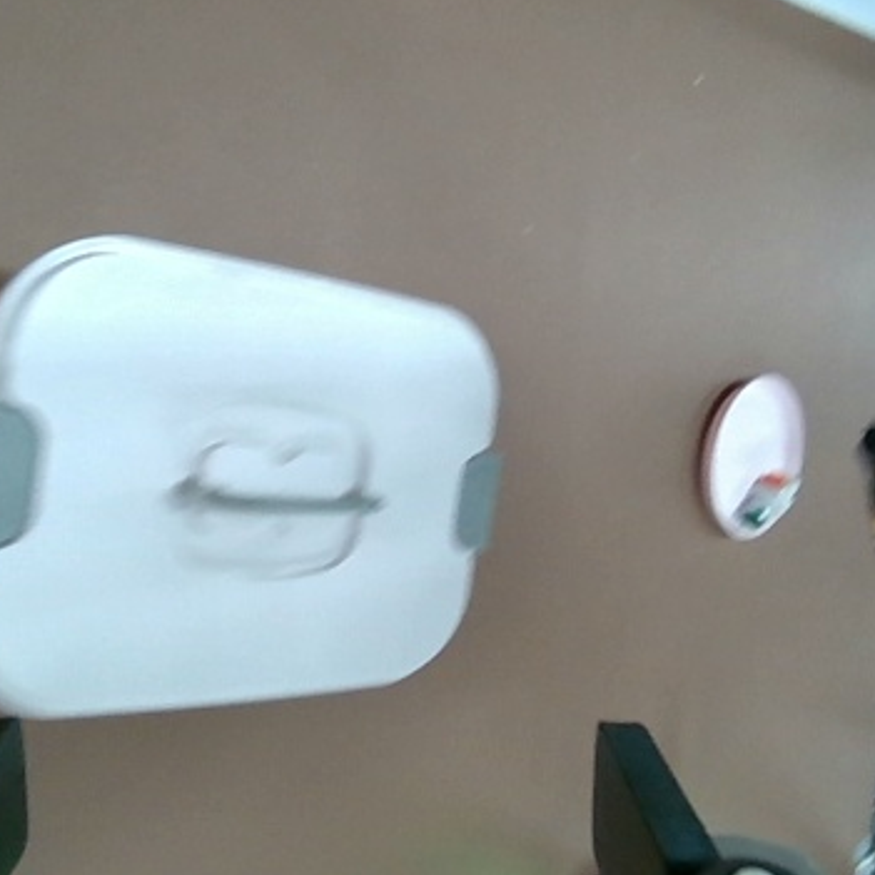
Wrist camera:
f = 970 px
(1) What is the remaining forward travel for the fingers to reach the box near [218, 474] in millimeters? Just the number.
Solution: 342
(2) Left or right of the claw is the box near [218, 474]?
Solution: left
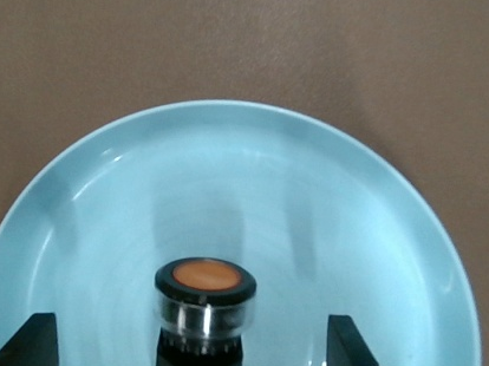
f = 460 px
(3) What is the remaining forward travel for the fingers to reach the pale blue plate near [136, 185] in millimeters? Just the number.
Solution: 19
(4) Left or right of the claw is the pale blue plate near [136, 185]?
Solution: left
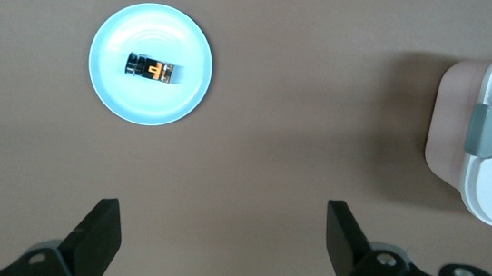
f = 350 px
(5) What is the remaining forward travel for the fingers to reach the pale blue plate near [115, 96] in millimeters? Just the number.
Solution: 386
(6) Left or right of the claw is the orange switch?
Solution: left
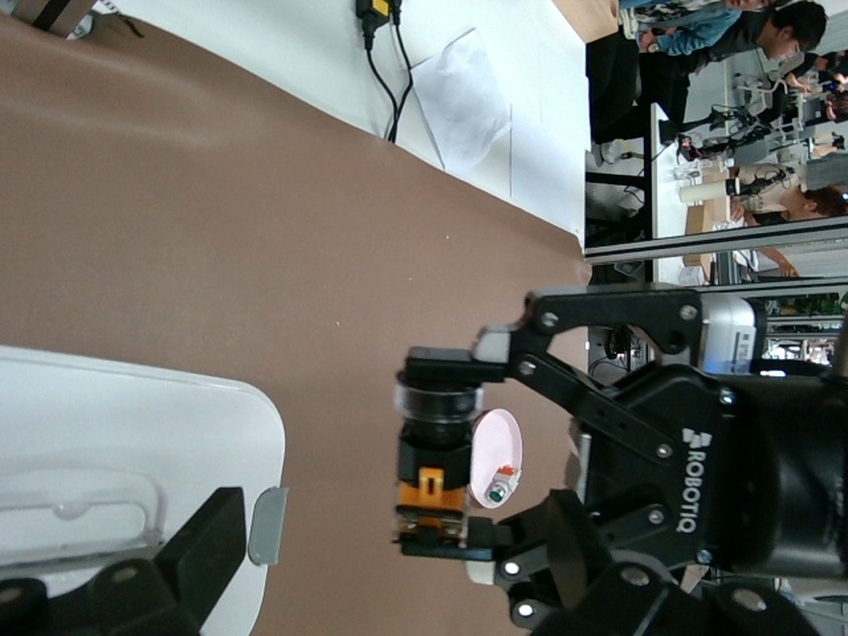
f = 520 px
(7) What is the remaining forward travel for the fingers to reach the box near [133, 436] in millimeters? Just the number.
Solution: 189
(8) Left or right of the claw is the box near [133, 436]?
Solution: left
